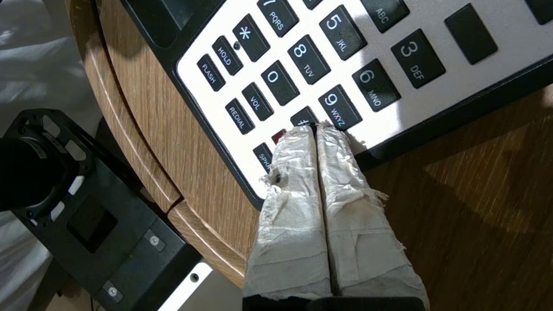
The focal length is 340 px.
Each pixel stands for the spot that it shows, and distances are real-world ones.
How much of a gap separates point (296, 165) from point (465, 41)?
62 mm

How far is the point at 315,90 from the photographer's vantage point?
0.124 metres

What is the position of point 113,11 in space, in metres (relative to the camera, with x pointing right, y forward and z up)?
(-0.098, 0.203, 0.086)

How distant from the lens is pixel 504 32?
9.2 cm

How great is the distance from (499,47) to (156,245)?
1.361 feet

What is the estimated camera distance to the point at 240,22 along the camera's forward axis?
0.424 feet

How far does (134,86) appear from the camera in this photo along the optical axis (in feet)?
0.705

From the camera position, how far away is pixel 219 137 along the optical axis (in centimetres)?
15.3

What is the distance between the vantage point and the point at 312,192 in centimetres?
9.4

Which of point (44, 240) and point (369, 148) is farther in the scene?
point (44, 240)

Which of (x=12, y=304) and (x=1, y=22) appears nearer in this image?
(x=1, y=22)

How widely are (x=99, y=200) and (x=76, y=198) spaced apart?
35 mm

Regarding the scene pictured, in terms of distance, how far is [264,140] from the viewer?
14.1 cm

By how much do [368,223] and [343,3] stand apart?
0.071 metres

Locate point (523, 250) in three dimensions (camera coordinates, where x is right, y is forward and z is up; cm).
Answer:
(10.9, 14.4, -4.2)

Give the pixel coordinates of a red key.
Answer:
[278,135]

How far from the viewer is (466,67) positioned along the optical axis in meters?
0.099

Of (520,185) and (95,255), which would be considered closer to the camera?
(520,185)
